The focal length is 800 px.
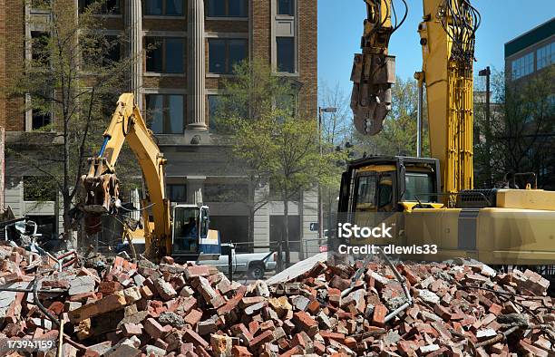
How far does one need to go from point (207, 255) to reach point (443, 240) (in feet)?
36.7

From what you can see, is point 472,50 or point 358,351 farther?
point 472,50

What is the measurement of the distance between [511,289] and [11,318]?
655 centimetres

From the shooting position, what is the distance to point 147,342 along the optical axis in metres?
8.77

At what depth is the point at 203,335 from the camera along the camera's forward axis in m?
8.92

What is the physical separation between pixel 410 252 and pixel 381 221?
99 centimetres

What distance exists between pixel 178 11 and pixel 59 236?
19.8m

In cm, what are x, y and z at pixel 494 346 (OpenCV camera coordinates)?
(256, 198, 945)

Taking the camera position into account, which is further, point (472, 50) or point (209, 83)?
point (209, 83)

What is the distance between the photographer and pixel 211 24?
4422 centimetres

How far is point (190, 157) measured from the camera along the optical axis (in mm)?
42375

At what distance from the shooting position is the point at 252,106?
3859cm

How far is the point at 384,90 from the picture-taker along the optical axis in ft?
51.4

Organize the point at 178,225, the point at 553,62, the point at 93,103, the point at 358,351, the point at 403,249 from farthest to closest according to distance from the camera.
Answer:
the point at 553,62, the point at 93,103, the point at 178,225, the point at 403,249, the point at 358,351

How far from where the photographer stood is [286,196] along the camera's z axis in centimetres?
3681

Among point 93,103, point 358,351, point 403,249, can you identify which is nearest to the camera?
point 358,351

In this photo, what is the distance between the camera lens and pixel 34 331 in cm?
899

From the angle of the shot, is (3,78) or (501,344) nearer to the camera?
(501,344)

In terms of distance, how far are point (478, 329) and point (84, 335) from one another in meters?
4.65

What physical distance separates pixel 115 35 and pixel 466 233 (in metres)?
33.6

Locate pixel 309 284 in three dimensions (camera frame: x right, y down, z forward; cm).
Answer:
(41, 136, 1021)

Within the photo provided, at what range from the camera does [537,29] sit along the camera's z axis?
5534 centimetres

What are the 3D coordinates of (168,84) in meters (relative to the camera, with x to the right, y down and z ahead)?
(-5.99, -5.14, 43.91)
